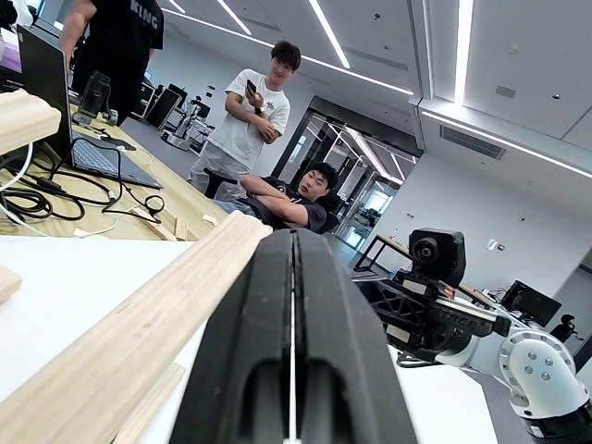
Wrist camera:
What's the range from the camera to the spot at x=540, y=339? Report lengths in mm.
~264 mm

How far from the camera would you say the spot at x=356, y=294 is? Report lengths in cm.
~6.7 cm

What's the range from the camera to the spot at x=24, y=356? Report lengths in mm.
~243 mm

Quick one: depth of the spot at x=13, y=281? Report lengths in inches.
~11.1 in

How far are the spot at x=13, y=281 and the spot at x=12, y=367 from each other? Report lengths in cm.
~9.5 cm

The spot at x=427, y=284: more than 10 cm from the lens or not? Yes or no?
Yes

